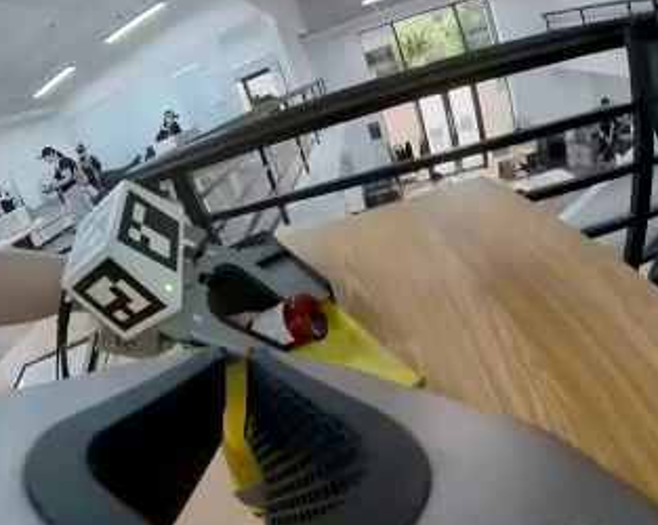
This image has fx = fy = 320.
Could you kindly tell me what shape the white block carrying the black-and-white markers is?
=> Roughly a cube
Compare the depth of the red cap located at x=301, y=320 and point x=373, y=362. Which is farther?
=> Point x=373, y=362.
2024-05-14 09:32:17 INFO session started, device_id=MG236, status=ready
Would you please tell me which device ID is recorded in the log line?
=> The device ID recorded in the log line is MG236.
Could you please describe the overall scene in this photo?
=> A gripper device with black-and-white square markers on it is working over a light wooden table beside a black metal railing. Beyond the railing is a bright indoor space with white walls, tall windows and several people in the background.
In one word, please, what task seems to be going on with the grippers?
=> Grasping
